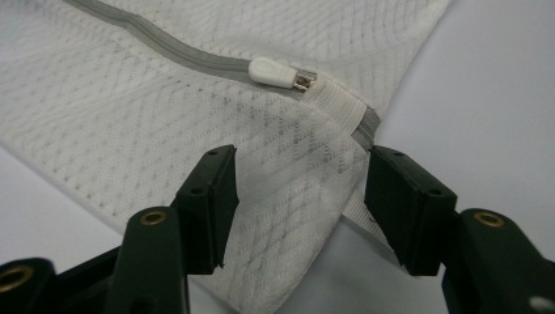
> How far does pixel <190, 33> lie from the point of view of this shot in cm? A rough figure will do.
About 15 centimetres from the camera.
> Need depth of pixel <266, 194> from the camera. Use cm. A rough figure will do.
I'd say 10 centimetres.
> Based on this photo, what's the distance between pixel <190, 33> and pixel <436, 292> in cm? A rough figure will do.
Around 17 centimetres, point to point.
